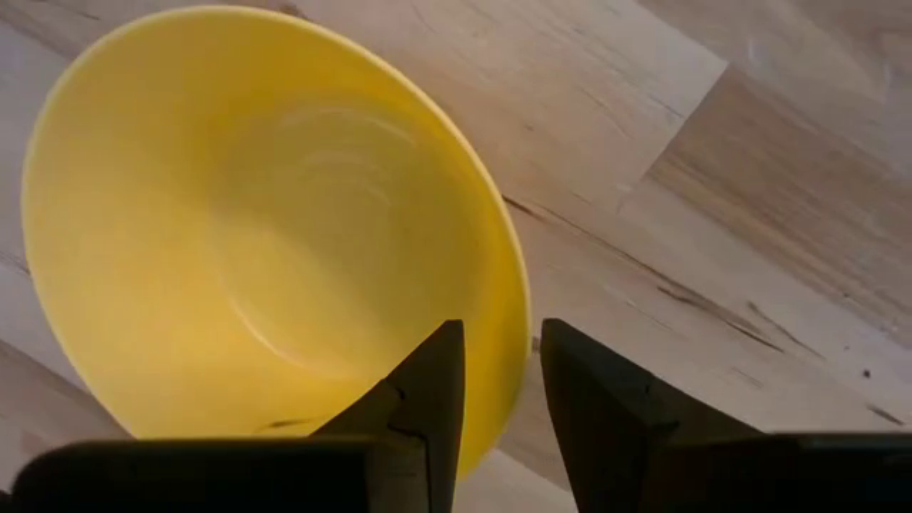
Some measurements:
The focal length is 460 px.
pointing line of jaws within 4 cm of the small round yellow plastic bowl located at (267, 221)
Answer yes or no. Answer: No
how much further does the gripper need to advance to be level with the small round yellow plastic bowl
Measure in centimeters. Answer: About 4.2 cm.
